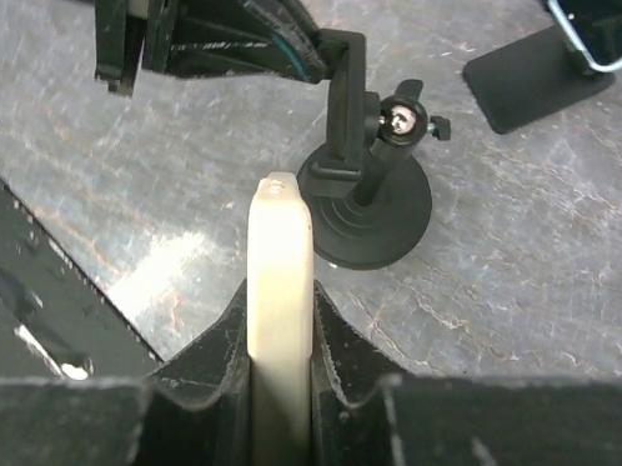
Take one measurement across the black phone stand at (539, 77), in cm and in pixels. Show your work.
Physical size ≈ 6.9 cm
Edges: (523, 39), (554, 111)
Size in pixels = sqrt((554 - 523)^2 + (111 - 39)^2) = 78 px
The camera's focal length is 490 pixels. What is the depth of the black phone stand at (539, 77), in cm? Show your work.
Distance = focal length * physical size / size in pixels = 490 * 6.9 / 78 = 43.3 cm
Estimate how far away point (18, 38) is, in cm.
44.9
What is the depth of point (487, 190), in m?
0.403
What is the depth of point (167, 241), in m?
0.404
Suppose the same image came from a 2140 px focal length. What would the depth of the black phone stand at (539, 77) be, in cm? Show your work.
Distance = focal length * physical size / size in pixels = 2140 * 6.9 / 78 = 189.3 cm
